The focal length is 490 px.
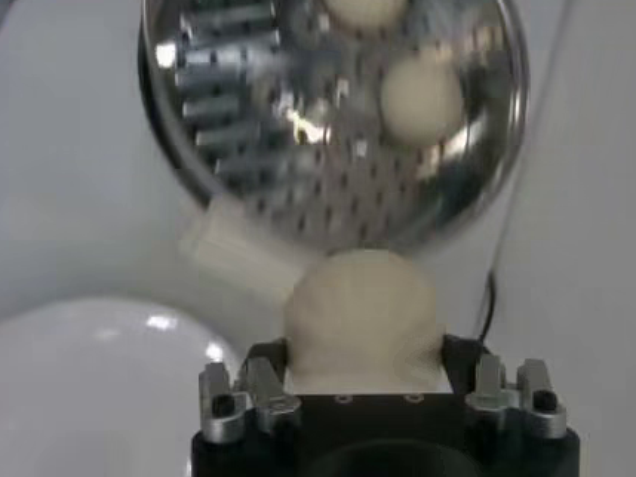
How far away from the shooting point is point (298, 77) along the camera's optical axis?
1.310 feet

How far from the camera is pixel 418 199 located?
16.86 inches

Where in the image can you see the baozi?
[362, 307]

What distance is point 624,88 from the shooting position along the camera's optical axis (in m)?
0.577

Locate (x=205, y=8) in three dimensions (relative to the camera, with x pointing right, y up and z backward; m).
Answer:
(-0.086, 0.176, -0.377)

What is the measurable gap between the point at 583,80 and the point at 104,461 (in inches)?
28.54

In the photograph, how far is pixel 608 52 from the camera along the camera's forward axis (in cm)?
62.3

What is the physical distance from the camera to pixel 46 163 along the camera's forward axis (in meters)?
0.464

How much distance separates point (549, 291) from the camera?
0.538 m

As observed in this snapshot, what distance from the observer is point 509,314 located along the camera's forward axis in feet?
1.908

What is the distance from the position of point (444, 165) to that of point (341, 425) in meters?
0.322

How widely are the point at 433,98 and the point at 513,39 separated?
8.7cm

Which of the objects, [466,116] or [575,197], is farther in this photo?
[575,197]

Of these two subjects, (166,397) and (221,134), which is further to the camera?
(166,397)

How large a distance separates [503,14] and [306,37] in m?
0.166

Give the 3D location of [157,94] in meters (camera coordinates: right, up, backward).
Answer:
(-0.101, 0.092, -0.315)

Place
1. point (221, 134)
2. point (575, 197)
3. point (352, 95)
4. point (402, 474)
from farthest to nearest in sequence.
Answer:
point (575, 197), point (352, 95), point (221, 134), point (402, 474)

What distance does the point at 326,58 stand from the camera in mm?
409
